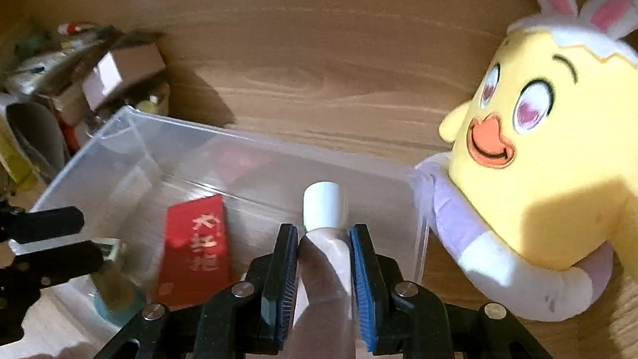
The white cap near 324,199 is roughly 1.8 cm across.
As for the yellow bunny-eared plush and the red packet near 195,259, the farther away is the red packet.
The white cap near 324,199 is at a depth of 12.4 cm.
